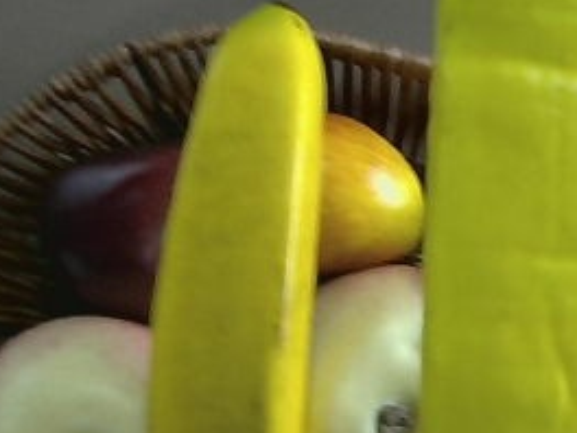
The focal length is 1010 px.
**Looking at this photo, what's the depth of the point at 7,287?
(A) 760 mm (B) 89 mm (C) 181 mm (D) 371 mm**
D

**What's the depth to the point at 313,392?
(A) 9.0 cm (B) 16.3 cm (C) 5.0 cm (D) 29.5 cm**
D

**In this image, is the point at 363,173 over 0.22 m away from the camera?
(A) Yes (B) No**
A

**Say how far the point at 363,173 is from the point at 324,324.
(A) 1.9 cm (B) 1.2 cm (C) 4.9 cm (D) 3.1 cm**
C

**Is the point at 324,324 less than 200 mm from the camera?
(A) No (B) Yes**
A

